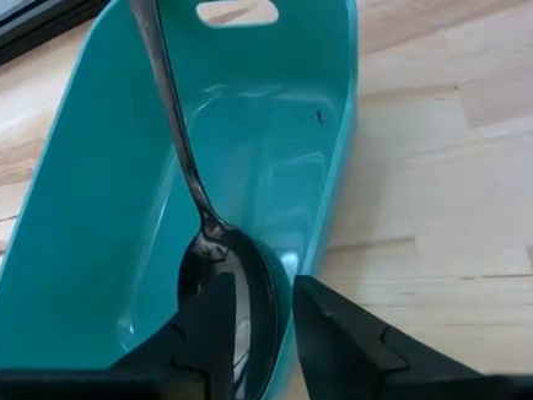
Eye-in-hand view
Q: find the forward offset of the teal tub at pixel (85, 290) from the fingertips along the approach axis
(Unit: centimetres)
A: 5.0 centimeters
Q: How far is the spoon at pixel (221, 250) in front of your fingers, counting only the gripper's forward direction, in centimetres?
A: 4.1 centimeters
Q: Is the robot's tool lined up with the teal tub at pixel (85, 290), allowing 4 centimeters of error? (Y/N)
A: N
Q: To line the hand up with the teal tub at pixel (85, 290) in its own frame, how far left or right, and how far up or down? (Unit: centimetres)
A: Left 7.0 centimeters; down 2.9 centimeters
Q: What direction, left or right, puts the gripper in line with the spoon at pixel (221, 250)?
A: Left
